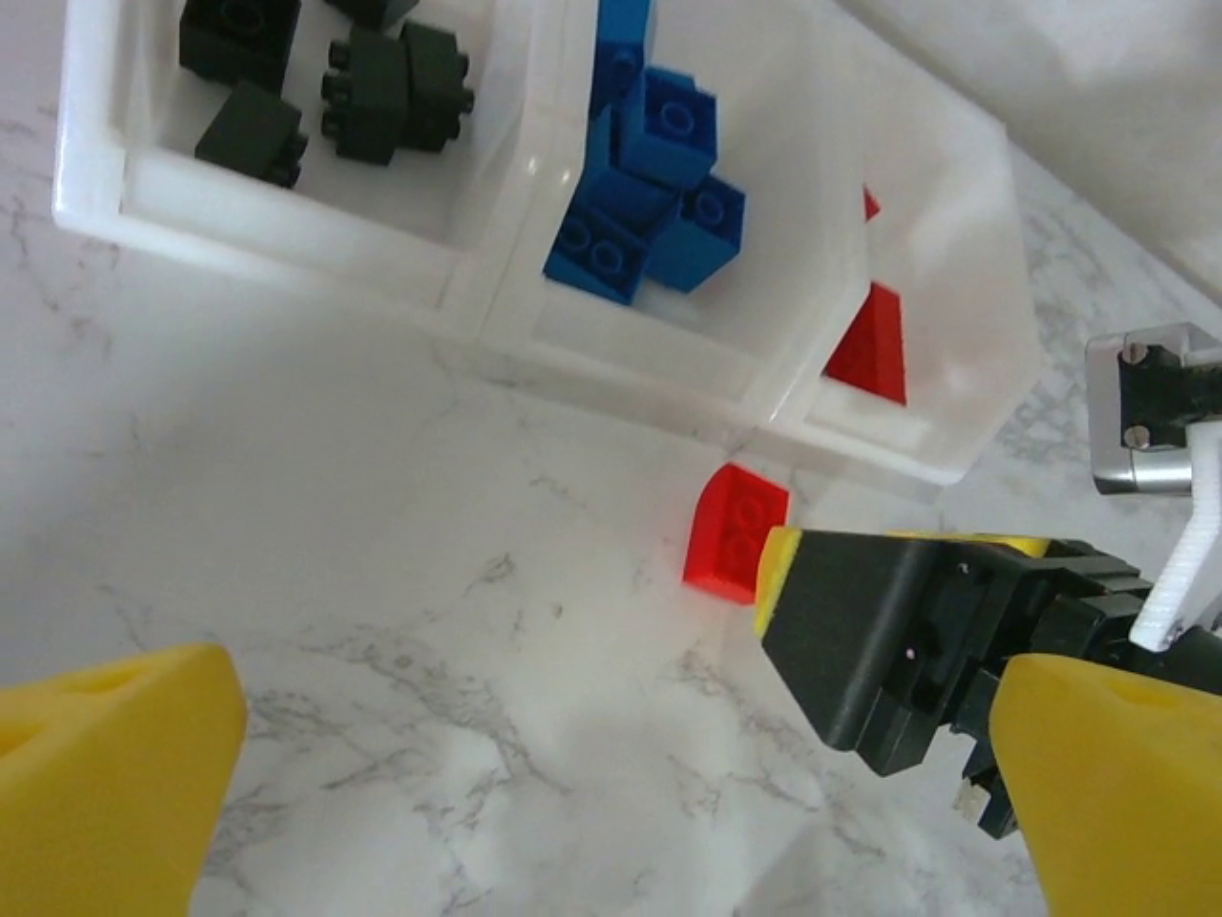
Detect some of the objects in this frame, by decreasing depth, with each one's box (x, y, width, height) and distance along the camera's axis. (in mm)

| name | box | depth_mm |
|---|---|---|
| white plastic bin | [777, 23, 266, 460] | 384 |
| red toy block | [825, 283, 82, 122] | 346 |
| blue toy block | [645, 176, 102, 116] | 302 |
| white plastic bin | [485, 0, 384, 424] | 295 |
| blue toy block | [575, 105, 105, 130] | 292 |
| blue toy block | [544, 203, 105, 103] | 291 |
| blue toy block | [590, 0, 65, 118] | 283 |
| white plastic bin | [55, 0, 541, 338] | 282 |
| blue toy block | [619, 67, 99, 124] | 273 |
| black toy block | [399, 21, 76, 130] | 268 |
| black toy block | [323, 27, 86, 137] | 251 |
| black toy block | [179, 0, 123, 94] | 240 |
| black toy block | [195, 82, 112, 107] | 226 |

